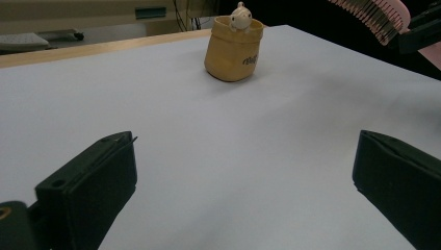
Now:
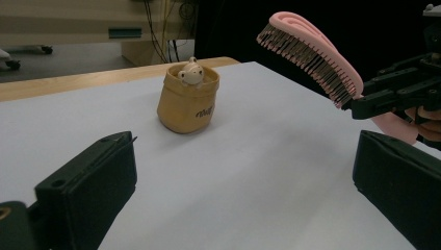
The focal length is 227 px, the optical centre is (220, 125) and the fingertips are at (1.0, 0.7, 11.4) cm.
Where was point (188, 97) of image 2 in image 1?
[236, 43]
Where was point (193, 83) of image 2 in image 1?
[242, 28]
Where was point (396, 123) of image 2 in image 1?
out of view
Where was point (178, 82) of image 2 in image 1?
[227, 29]
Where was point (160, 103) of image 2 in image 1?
[208, 54]
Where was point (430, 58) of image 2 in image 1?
out of view
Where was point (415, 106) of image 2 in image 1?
out of view
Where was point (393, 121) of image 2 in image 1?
out of view
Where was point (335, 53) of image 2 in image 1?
out of view
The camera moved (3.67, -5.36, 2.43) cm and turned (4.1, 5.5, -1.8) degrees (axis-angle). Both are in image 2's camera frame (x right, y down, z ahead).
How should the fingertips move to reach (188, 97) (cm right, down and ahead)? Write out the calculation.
Same point in image 1: (236, 43)
Lens distortion: small
With the camera's turn undone = (236, 43) rotated by (-4.1, -5.5, 1.8) degrees = (216, 61)
Parallax in y = 61 - 97 = -36 px
Pixels from centre = 61 - 125 = -64 px
Depth = (focal length * move down - pixels from centre * move ahead) / parallax = (227 * (-5.36) - (-64) * 2.43) / (-36) = (-1216.72 - (-155.52)) / (-36) = -1061.2 / (-36) = 29.5 cm
Right of the camera = (x - centre x) * depth / focal length = (188 - 220) * 29.5 / 227 = -4.2 cm
Down from the camera = (y - centre y) * depth / focal length = (97 - 125) * 29.5 / 227 = -3.6 cm
From the fingertips = (right, down, depth) - fingertips = (-4.2, -3.6, 29.5) - (1.0, 0.7, 11.4) = (-5.2, -4.3, 18.1) cm
Would closing now pinch that exact spot? no
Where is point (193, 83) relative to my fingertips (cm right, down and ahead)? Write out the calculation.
Same point in image 1: (242, 28)
Lens distortion: small
With the camera's turn undone = (242, 28) rotated by (-4.1, -5.5, 1.8) degrees = (223, 47)
Parallax in y = 47 - 83 = -36 px
Pixels from centre = 47 - 125 = -78 px
Depth = (focal length * move down - pixels from centre * move ahead) / parallax = (227 * (-5.36) - (-78) * 2.43) / (-36) = (-1216.72 - (-189.54)) / (-36) = -1027.18 / (-36) = 28.5 cm
Right of the camera = (x - centre x) * depth / focal length = (193 - 220) * 28.5 / 227 = -3.4 cm
Down from the camera = (y - centre y) * depth / focal length = (83 - 125) * 28.5 / 227 = -5.3 cm
From the fingertips = (right, down, depth) - fingertips = (-3.4, -5.3, 28.5) - (1.0, 0.7, 11.4) = (-4.4, -6.0, 17.1) cm
Would closing now pinch that exact spot? no
